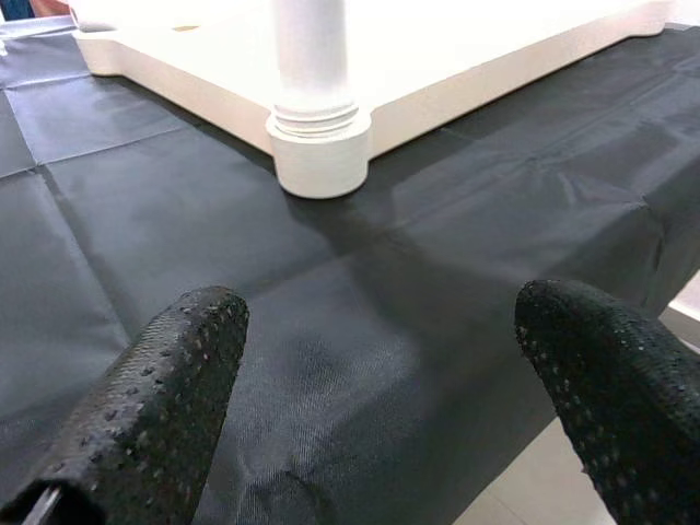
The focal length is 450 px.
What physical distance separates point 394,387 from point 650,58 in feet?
1.558

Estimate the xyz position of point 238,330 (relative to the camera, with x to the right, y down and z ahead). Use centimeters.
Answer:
(-2.4, 1.5, 9.5)

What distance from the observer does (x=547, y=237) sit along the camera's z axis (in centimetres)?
22.9

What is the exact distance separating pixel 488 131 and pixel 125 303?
0.878 feet

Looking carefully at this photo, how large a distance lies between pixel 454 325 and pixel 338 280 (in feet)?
0.186

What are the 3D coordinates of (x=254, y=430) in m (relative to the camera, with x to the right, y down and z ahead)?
(-0.033, 0.057, 0.150)

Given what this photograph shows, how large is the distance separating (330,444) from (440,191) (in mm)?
165

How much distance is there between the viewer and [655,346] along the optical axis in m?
0.067

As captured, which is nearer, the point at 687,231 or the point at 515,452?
the point at 515,452

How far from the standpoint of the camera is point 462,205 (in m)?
0.253

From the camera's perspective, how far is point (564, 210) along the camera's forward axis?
0.805 feet

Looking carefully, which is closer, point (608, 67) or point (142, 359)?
point (142, 359)

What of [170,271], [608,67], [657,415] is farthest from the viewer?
[608,67]

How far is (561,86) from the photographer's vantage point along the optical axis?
0.392 metres

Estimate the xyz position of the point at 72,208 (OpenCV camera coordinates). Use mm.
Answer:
(-164, -32, 260)

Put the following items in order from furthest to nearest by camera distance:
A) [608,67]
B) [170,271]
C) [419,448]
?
[608,67] > [170,271] > [419,448]

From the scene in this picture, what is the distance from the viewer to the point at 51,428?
152 mm

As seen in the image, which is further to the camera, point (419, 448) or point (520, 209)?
point (520, 209)

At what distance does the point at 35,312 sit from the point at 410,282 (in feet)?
0.547

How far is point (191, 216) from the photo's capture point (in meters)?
0.252

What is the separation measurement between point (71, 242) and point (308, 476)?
18.0 cm

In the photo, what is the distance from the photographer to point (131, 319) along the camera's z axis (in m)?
0.190

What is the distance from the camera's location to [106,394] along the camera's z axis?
6.0 cm
